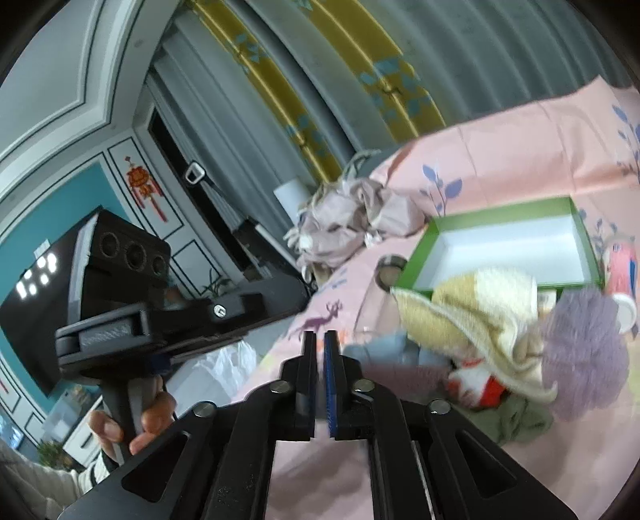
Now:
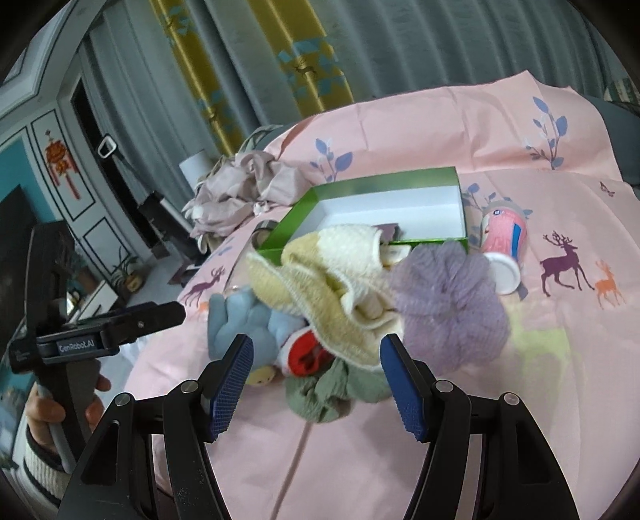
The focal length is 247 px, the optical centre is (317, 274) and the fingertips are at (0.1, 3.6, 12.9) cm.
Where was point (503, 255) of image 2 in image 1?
[625, 295]
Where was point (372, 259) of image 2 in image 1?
[530, 306]
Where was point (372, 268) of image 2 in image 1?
[529, 315]
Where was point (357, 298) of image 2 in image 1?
[515, 343]
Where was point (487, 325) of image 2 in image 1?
[615, 370]
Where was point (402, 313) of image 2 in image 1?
[546, 360]
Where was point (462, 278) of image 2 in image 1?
[599, 323]
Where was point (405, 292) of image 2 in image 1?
[552, 339]
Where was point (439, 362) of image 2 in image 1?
[576, 409]
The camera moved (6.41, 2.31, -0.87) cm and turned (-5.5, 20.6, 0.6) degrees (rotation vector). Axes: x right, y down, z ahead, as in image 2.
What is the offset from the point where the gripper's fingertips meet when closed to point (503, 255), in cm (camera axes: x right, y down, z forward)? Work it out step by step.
Same point in image 1: (625, 295)
Lens distortion: too large to triangulate
Depth ≈ 18.7 cm
Right of the camera ≈ 17.7 cm
Down from the camera ≈ -1.8 cm
From the fingertips = (right, down, depth) - fingertips = (17.7, -1.8, 18.7) - (0.1, 3.6, 12.9) = (17.6, -5.4, 5.8) cm
Would closing now pinch that exact spot? no
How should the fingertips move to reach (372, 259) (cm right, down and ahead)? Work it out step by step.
Same point in image 1: (530, 306)
Lens distortion: too large to triangulate
Depth ≈ 20.1 cm
Right of the camera = (x - centre x) · depth / focal length = (372 - 317) · 20.1 / 247 = 4.5 cm
Down from the camera = (y - centre y) · depth / focal length = (259 - 274) · 20.1 / 247 = -1.2 cm
From the fingertips = (right, down, depth) - fingertips = (4.5, -1.2, 20.1) - (0.1, 3.6, 12.9) = (4.4, -4.8, 7.2) cm
Would closing now pinch that exact spot? no
